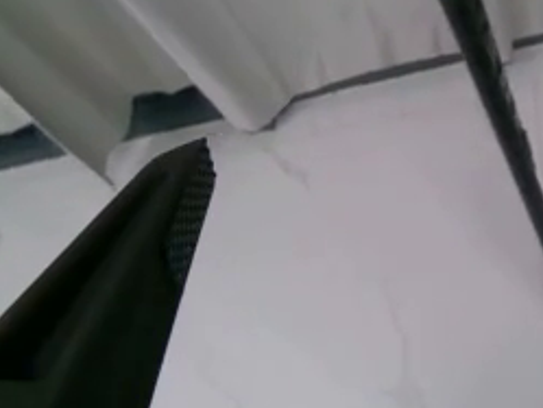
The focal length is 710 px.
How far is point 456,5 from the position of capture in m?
0.542

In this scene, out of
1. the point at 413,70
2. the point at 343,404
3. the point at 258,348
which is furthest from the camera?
the point at 413,70

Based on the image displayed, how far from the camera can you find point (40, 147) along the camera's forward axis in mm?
2029

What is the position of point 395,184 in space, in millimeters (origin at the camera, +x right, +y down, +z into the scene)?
(258, -39, 1434)

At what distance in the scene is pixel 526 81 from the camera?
1.412m

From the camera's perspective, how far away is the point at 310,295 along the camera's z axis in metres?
1.383

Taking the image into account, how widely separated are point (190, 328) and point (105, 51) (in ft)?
2.292

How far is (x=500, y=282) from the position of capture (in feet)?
3.940

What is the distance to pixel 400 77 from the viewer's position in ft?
5.244

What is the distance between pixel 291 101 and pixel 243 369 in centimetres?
66.0

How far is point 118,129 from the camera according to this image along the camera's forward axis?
1.841m

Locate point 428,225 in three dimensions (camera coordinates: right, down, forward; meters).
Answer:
(0.305, 0.044, 1.341)

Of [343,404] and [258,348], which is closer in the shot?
[343,404]

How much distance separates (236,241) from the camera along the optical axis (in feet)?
5.107

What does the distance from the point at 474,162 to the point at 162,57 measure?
788 millimetres

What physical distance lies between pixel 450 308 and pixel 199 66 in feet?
2.365

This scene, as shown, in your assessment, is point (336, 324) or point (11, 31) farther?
point (11, 31)

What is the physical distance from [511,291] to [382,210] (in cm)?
33.1

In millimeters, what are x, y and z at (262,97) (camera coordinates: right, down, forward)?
(-9, -242, 1648)

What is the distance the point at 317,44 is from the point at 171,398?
787 millimetres

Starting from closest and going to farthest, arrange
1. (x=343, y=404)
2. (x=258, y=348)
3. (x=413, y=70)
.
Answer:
(x=343, y=404) → (x=258, y=348) → (x=413, y=70)

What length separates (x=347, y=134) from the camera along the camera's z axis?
5.160 feet
